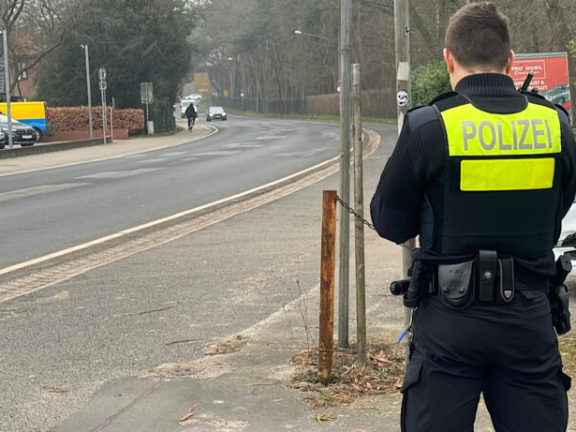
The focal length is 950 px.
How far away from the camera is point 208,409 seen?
4.96 m

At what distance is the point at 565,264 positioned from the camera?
9.88 feet

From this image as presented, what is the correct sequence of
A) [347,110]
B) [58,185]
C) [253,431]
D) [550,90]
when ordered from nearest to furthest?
[253,431], [347,110], [58,185], [550,90]

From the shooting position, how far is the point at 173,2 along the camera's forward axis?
5430cm

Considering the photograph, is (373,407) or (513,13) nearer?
(373,407)

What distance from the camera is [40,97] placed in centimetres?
5514

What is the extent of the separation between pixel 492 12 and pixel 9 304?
242 inches

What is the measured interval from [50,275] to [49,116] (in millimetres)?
38679

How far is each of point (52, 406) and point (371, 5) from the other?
132 ft

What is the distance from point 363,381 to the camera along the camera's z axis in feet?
17.2

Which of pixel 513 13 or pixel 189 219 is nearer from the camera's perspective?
pixel 189 219

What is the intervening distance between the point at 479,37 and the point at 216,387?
3100 mm

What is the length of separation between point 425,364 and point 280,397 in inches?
96.0

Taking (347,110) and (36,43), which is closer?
(347,110)

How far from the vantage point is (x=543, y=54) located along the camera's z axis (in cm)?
2343

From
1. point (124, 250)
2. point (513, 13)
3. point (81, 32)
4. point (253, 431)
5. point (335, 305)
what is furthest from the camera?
point (81, 32)

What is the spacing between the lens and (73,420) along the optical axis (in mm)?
4934

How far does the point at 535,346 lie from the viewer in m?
2.75

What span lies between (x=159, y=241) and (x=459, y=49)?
9.01m

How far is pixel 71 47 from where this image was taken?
51547mm

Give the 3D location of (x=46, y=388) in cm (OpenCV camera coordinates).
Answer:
(-139, 99, 550)

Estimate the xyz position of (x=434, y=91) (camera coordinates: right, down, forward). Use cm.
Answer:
(513, -437, 3326)

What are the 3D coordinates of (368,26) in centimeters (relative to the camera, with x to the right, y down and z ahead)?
(554, -1302, 6532)
